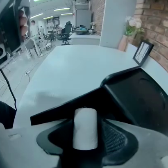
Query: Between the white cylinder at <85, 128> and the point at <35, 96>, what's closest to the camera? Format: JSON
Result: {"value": "white cylinder at <85, 128>"}
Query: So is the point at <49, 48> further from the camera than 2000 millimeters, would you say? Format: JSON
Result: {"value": true}
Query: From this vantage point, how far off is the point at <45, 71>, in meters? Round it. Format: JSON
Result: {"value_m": 0.23}
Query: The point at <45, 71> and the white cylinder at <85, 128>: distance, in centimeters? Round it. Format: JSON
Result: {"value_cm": 24}
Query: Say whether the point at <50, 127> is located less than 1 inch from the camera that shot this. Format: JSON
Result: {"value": false}
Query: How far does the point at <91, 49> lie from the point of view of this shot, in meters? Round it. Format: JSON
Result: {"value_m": 0.41}
